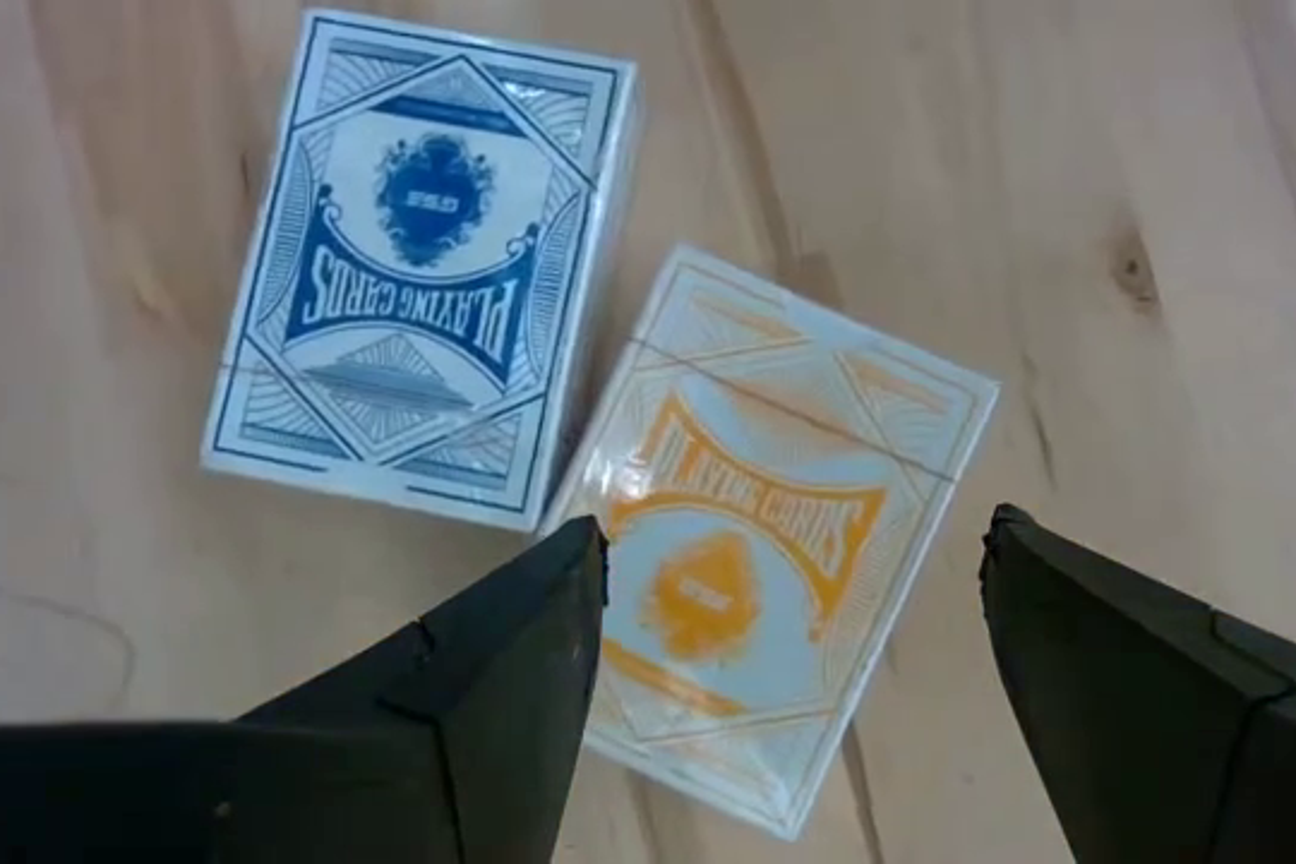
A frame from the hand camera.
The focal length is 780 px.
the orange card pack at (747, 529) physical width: 6.6 centimetres.
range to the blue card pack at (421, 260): 14.6 centimetres.
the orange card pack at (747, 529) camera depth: 14.2 centimetres.
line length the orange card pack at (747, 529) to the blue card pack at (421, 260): 7.9 centimetres.
